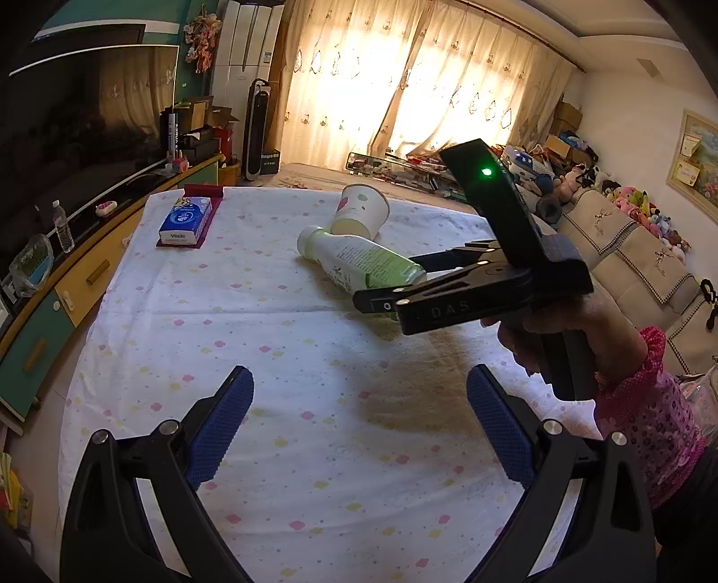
- I'm trying to figure out if pixel <186, 96> or pixel <460, 296> is closer to the camera. Which?
- Pixel <460, 296>
- Depth to pixel <390, 499>, please. A rough figure will do.
- 15cm
- please estimate depth for pixel <194, 398>
A rough figure will do.
- 18cm
- What's the camera depth reading for pixel <509, 255>? A rough figure will do.
- 14cm
